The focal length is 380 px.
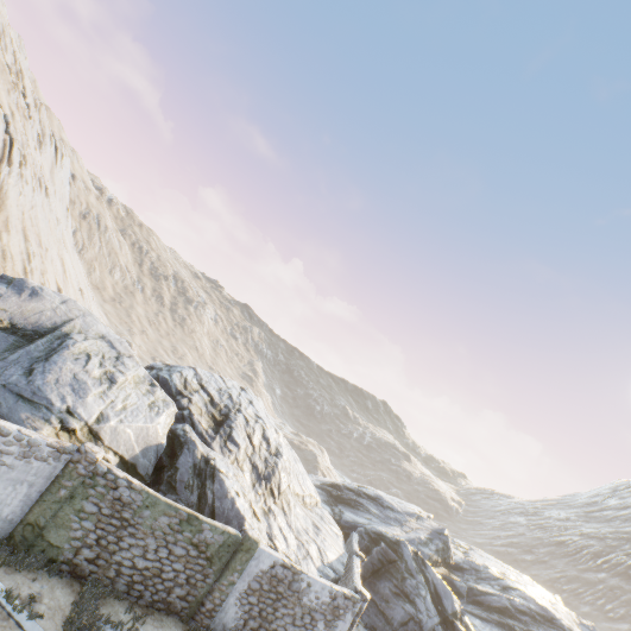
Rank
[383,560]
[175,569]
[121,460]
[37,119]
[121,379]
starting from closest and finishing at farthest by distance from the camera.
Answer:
[175,569] < [121,460] < [121,379] < [383,560] < [37,119]

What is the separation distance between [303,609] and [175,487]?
671 centimetres

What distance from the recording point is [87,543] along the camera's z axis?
11.8 m

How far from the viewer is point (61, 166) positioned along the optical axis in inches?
2567

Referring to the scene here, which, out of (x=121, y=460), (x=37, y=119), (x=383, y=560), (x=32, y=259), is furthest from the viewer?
(x=37, y=119)

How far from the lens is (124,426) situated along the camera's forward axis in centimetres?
1425

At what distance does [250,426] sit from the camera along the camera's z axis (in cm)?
2423

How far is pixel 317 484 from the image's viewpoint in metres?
38.0

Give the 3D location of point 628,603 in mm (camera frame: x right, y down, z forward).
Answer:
(64671, 59351, 79375)

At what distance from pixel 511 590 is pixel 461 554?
16.5 ft

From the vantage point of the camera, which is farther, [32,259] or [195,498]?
[32,259]

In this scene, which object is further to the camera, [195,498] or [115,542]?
[195,498]

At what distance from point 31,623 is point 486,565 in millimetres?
35566

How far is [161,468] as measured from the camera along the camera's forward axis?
16.3 m

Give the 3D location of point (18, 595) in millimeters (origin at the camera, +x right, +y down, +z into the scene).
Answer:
(-7262, 6847, 9561)

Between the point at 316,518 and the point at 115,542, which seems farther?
the point at 316,518

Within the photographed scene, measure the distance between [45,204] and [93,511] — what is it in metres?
42.8

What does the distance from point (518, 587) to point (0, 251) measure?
4892cm

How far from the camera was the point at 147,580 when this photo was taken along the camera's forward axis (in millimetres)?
12495

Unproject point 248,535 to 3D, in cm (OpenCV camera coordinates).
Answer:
(-235, 778, 1371)

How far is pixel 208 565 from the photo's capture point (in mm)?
13241

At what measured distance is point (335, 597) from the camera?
1529 centimetres

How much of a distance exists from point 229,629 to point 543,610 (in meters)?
28.9
